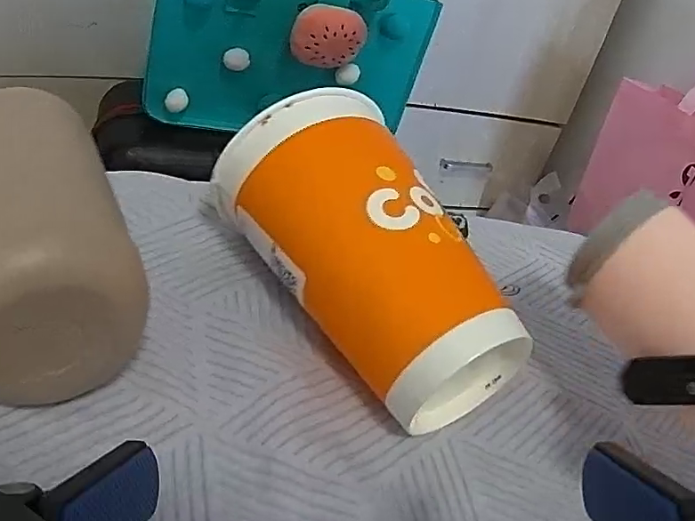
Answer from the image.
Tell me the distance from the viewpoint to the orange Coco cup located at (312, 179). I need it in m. 0.252
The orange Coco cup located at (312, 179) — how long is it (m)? 0.147
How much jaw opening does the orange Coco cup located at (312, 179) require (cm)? 6.5
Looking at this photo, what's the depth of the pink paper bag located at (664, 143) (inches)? 31.3
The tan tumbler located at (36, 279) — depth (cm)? 17.2
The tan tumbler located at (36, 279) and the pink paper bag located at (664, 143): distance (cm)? 81.4
